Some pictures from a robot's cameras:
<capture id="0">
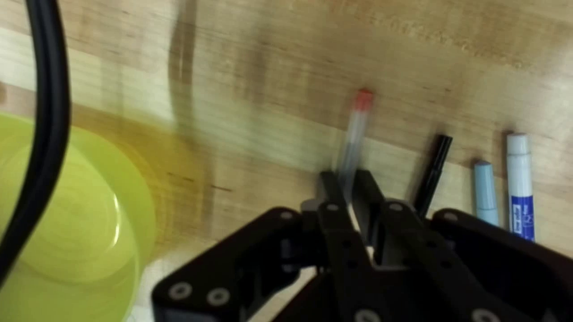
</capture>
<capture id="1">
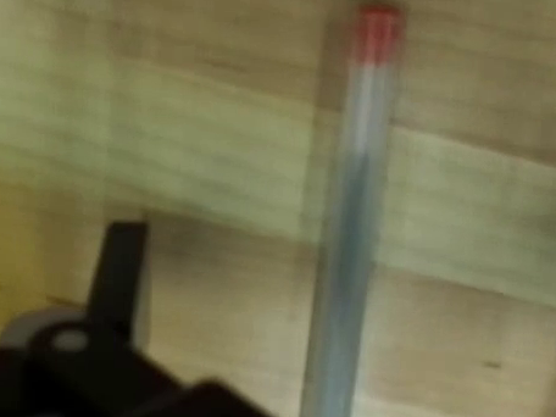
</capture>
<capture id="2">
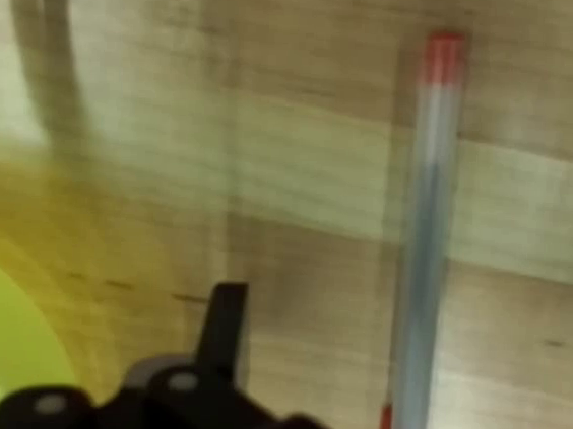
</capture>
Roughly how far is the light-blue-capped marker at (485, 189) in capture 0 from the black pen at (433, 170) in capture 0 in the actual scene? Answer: roughly 0.026 m
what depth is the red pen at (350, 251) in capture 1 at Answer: Somewhere near 0.172 m.
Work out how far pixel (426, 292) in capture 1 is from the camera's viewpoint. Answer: The depth is 0.178 m.
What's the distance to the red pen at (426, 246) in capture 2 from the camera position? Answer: 0.164 m.
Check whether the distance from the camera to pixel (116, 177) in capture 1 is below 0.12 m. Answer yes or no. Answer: no
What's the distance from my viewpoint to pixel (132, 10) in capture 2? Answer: Maybe 0.159 m.
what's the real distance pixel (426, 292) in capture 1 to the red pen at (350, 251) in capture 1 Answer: Around 0.018 m.
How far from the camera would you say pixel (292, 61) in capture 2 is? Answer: I'd estimate 0.159 m.
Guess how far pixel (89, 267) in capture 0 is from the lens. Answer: Its depth is about 0.185 m.
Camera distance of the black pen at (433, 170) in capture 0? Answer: 0.168 m or so.
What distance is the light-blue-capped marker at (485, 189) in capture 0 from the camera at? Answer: That's 0.164 m.
